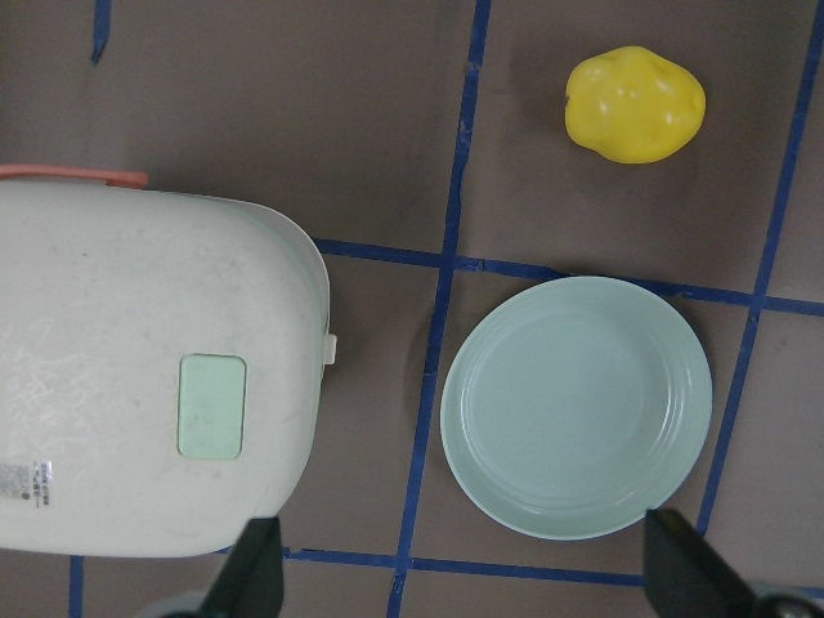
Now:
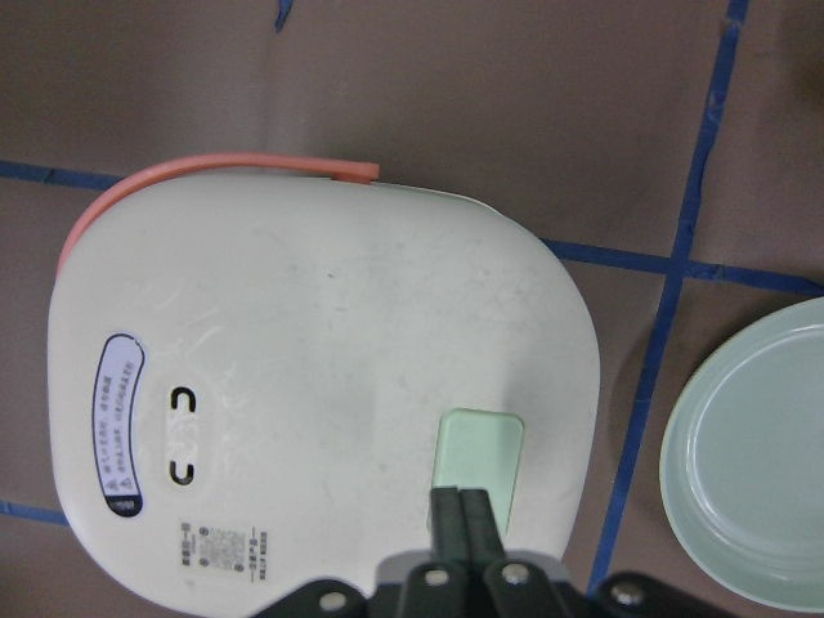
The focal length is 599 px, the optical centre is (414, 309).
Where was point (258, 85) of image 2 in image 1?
[78, 110]
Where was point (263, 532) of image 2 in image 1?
[43, 463]
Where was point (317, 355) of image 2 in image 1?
[77, 317]
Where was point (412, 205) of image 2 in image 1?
[154, 201]
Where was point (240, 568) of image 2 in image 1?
[26, 496]
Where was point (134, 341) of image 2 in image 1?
out of view
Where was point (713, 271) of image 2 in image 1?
[476, 264]
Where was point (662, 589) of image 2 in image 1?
on the gripper
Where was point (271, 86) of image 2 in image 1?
[90, 111]
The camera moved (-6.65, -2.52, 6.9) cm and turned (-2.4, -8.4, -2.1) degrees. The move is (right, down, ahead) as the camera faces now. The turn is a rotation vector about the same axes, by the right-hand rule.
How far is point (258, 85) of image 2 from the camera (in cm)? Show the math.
Match in image 1: (78, 110)
Lens distortion: small
Without the rotation = (78, 110) rotated by (2.4, 8.4, 2.1) degrees = (189, 86)
Disparity in x = 189 - 258 = -69 px
Pixels from centre = 189 - 414 = -225 px
Depth = (focal length * move right - pixels from centre * move ahead) / disparity = (599 * (-6.65) - (-225) * 6.9) / (-69) = (-3983.35 - (-1552.5)) / (-69) = -2430.85 / (-69) = 35.2 cm
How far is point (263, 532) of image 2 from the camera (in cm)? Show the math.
Match in image 1: (43, 463)
Lens distortion: small
Without the rotation = (43, 463) rotated by (2.4, 8.4, 2.1) degrees = (153, 415)
Disparity in y = 415 - 532 = -117 px
Pixels from centre = 415 - 309 = 106 px
Depth = (focal length * move down - pixels from centre * move ahead) / disparity = (599 * (-2.52) - 106 * 6.9) / (-117) = (-1509.48 - 731.4) / (-117) = -2240.88 / (-117) = 19.2 cm
